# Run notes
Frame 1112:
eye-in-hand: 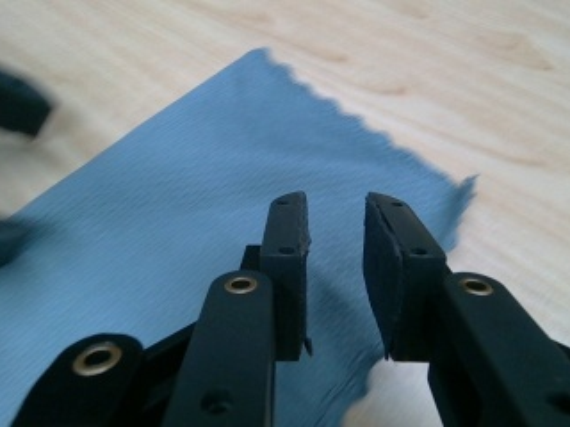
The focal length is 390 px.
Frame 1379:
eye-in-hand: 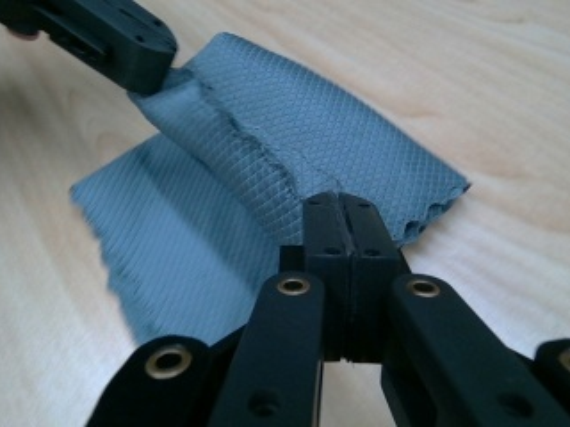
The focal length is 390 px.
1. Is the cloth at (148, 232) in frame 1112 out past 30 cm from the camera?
no
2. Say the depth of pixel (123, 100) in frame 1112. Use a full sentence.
Looking through the camera, pixel (123, 100) in frame 1112 is about 16.9 cm away.
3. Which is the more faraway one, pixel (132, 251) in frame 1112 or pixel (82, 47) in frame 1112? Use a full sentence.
Of pixel (132, 251) in frame 1112 and pixel (82, 47) in frame 1112, the one with the larger depth is pixel (82, 47) in frame 1112.
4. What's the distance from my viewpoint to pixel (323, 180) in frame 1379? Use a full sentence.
The camera's distance to pixel (323, 180) in frame 1379 comes out to 12.4 cm.
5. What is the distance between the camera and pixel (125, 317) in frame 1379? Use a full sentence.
From where the picture was taken, pixel (125, 317) in frame 1379 is about 14.4 cm away.
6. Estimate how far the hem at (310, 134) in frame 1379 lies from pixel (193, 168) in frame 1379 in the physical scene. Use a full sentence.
In the real scene, pixel (193, 168) in frame 1379 and the hem at (310, 134) in frame 1379 are separated by 6.3 cm, point to point.
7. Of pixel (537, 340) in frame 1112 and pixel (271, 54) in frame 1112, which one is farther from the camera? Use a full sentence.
Of pixel (271, 54) in frame 1112 and pixel (537, 340) in frame 1112, the one with the larger depth is pixel (271, 54) in frame 1112.
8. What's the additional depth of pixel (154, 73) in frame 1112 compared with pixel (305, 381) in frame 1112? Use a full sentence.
The additional distance from the camera to pixel (154, 73) in frame 1112, beyond pixel (305, 381) in frame 1112, is 6.8 cm.
